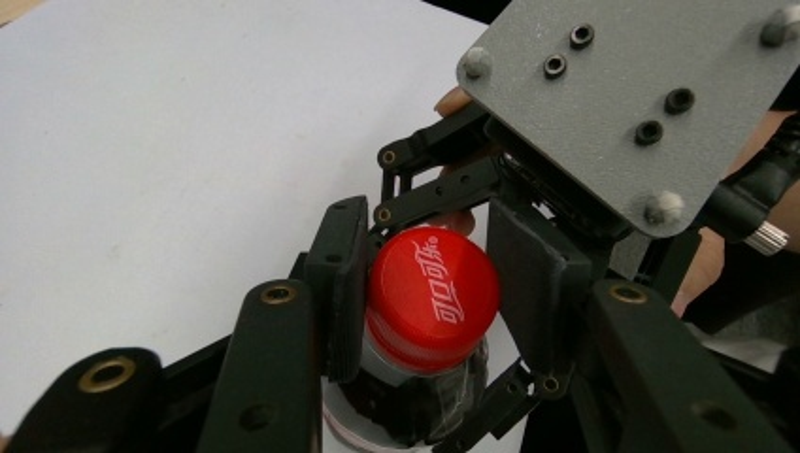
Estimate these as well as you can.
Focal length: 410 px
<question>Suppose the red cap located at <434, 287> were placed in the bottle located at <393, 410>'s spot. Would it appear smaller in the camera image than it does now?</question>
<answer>Yes.</answer>
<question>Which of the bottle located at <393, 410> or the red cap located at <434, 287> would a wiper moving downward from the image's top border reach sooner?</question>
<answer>The red cap.</answer>
